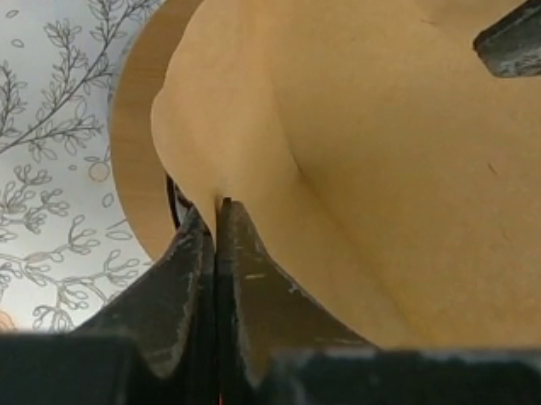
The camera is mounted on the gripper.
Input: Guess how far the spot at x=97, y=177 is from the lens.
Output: The camera depth at the spot at x=97, y=177 is 298 millimetres.
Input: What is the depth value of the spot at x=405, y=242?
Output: Seen from the camera, the spot at x=405, y=242 lies at a depth of 178 millimetres.
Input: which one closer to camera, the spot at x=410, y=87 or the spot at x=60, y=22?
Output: Between the spot at x=410, y=87 and the spot at x=60, y=22, the one that comes first in depth is the spot at x=410, y=87.
